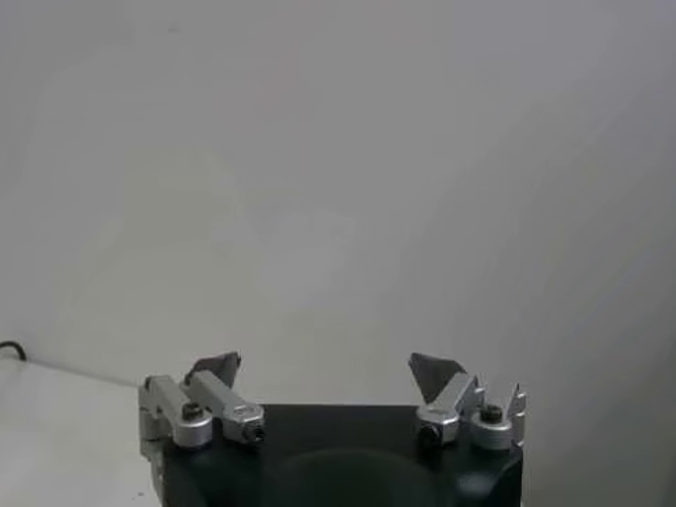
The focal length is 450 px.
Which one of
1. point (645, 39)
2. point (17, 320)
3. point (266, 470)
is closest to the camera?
point (266, 470)

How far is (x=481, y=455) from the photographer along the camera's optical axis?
0.146 metres

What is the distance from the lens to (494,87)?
0.529 metres

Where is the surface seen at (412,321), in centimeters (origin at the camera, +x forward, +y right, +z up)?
(55.6, 8.9, -8.3)

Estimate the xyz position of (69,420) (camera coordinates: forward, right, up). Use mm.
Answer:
(474, -297, -185)

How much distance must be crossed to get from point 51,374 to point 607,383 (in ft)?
2.275

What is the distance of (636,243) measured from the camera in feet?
1.767

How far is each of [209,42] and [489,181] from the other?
1.234 ft

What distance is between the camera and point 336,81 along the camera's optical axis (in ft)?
1.760

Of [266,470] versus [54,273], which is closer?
[266,470]

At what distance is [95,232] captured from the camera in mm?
563

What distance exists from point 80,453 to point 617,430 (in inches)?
23.78

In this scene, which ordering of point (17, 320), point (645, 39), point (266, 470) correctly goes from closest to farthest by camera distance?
point (266, 470)
point (645, 39)
point (17, 320)

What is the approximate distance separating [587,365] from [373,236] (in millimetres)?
296

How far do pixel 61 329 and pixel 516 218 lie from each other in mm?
595

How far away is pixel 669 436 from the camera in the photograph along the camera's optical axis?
558 millimetres

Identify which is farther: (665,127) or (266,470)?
(665,127)

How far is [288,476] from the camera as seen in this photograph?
126 mm

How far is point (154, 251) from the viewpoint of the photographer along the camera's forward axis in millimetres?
561

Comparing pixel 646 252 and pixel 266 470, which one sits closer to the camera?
pixel 266 470

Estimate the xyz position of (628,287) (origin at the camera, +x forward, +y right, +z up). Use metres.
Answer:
(0.543, 0.335, -0.039)

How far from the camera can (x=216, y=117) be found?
0.547 metres

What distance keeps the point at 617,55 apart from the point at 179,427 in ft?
1.944
